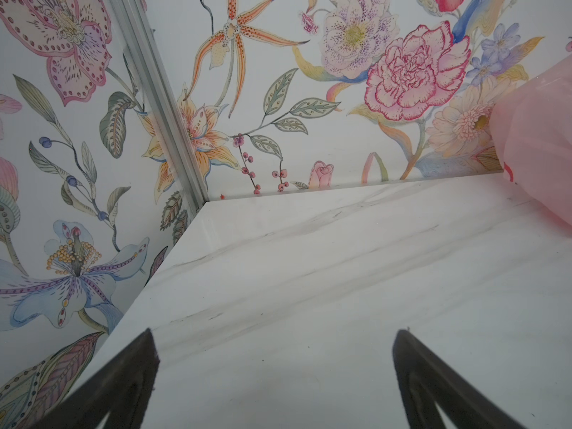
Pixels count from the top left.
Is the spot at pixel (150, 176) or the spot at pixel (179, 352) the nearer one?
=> spot at pixel (179, 352)
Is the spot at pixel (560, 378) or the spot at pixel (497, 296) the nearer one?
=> spot at pixel (560, 378)
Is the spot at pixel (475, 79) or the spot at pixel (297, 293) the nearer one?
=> spot at pixel (297, 293)
